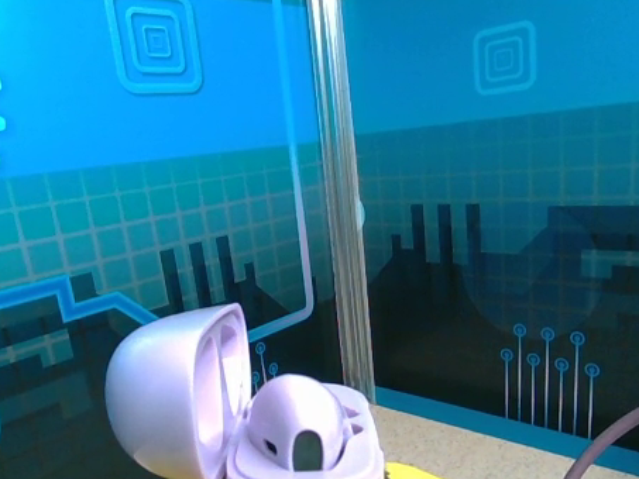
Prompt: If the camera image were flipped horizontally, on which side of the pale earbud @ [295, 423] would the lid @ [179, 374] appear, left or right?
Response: right

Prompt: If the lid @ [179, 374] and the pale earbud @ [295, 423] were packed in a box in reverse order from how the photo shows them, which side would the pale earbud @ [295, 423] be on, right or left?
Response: left

